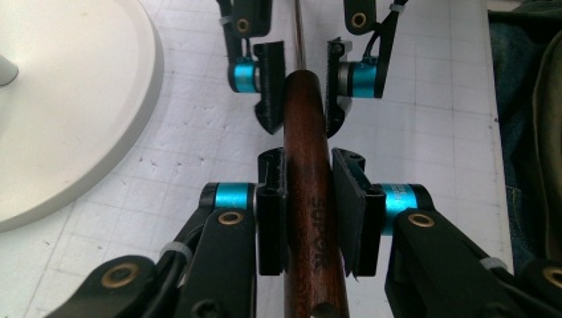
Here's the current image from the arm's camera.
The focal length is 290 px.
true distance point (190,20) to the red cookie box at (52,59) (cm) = not found
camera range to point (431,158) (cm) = 17.3
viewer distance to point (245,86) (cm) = 13.4
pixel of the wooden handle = (305,151)
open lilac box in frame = NO
